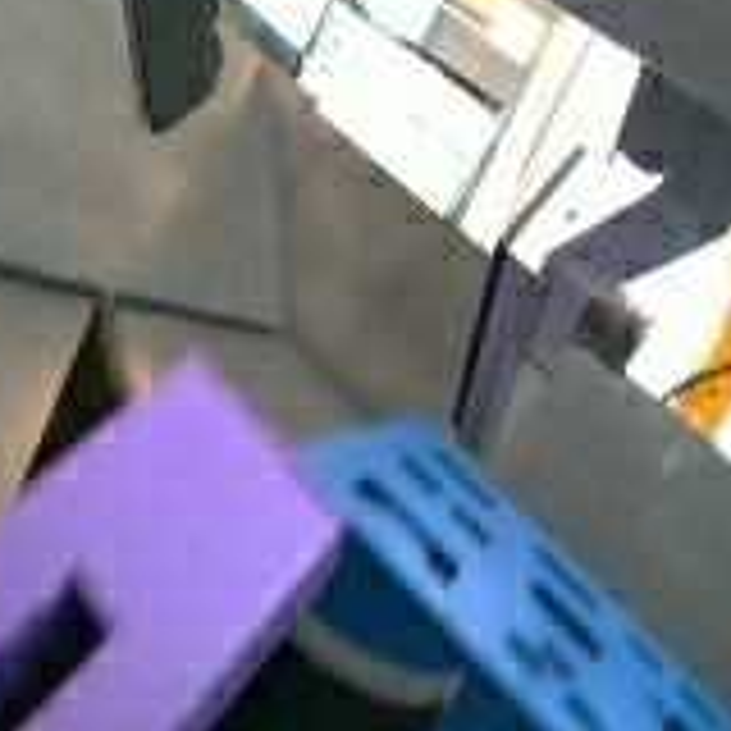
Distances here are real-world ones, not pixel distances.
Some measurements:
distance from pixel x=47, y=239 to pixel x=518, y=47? 164.6 inches
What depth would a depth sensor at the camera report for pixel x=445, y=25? 170.8 inches
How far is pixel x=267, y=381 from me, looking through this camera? 20.1 inches
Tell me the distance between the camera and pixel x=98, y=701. 5.0 inches
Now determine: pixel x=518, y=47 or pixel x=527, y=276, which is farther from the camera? Pixel x=518, y=47
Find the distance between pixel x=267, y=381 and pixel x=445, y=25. 163.7 inches
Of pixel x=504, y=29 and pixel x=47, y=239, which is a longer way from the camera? Pixel x=504, y=29
